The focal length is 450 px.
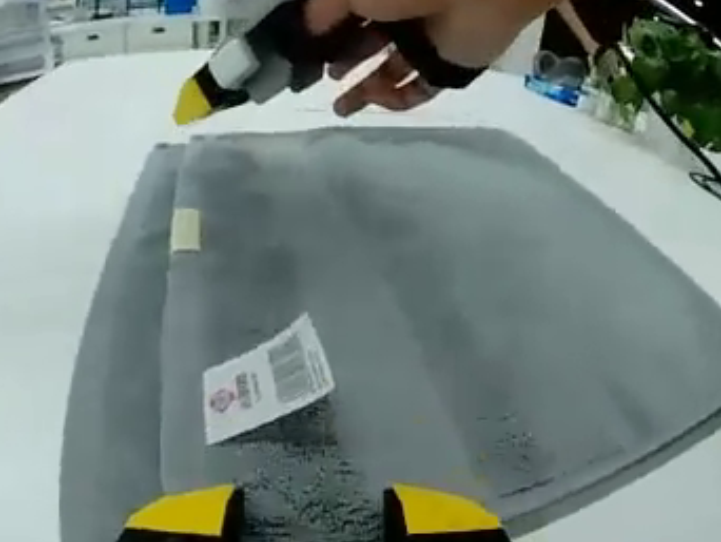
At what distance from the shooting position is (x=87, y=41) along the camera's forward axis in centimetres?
208.0

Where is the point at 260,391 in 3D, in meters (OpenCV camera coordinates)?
(-0.033, 0.040, 0.142)

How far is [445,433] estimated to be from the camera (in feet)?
0.50

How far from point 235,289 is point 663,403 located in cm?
21.6

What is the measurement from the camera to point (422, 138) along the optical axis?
1.403ft

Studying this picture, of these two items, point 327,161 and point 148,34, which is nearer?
point 327,161

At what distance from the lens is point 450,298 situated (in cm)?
22.2

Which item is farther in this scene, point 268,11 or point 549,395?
point 268,11

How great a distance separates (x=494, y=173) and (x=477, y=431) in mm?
288

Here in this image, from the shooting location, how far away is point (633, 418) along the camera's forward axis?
0.17 meters

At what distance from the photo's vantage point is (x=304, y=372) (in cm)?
14.0

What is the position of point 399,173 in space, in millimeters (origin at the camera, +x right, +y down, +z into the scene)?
(31, -77, 351)

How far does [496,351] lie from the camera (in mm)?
193

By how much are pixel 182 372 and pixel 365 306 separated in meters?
0.09

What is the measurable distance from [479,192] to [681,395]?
21.8 cm

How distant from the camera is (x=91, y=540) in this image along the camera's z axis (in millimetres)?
94

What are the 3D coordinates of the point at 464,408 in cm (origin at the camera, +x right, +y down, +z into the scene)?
(4.0, 5.2, 16.3)

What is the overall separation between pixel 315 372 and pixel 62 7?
726.9 cm

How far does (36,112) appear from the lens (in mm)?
429

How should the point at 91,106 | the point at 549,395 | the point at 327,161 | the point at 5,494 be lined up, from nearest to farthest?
the point at 5,494, the point at 549,395, the point at 327,161, the point at 91,106

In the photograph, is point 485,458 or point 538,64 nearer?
point 485,458

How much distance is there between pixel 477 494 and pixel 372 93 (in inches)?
8.47

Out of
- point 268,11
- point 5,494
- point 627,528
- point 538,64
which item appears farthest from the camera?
point 538,64
